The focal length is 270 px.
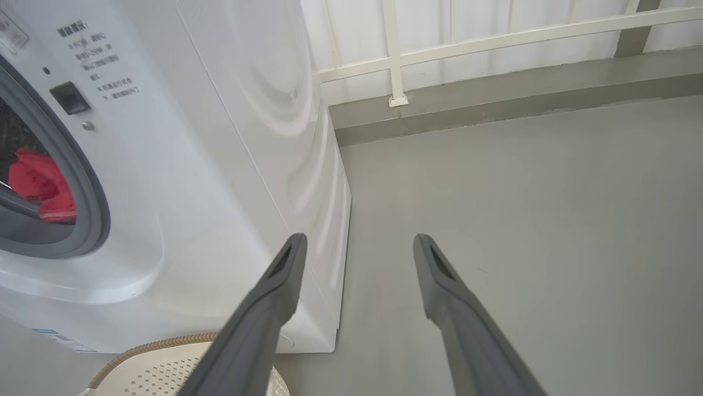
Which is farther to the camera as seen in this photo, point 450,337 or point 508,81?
point 508,81

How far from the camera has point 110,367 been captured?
1.336 feet

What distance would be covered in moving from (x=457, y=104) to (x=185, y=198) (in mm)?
1027

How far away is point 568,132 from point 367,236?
757 mm

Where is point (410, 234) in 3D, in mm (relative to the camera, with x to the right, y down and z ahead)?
(149, 33, 682)

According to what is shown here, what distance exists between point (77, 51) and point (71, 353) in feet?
2.656

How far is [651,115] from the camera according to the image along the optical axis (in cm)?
83.1

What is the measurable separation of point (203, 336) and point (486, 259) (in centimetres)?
55.7

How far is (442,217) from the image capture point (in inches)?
27.69

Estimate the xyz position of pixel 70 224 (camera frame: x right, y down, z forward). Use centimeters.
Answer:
(-40.9, 0.4, 37.8)

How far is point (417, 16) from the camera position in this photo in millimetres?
983

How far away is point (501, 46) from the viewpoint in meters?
0.987

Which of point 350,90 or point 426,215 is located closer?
point 426,215

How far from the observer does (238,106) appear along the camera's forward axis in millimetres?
260

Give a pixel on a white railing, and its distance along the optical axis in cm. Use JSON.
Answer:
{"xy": [395, 49], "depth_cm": 98.6}

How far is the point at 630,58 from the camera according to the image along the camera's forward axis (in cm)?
101.3

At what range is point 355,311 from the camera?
1.832ft

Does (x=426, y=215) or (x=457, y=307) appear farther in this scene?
(x=426, y=215)
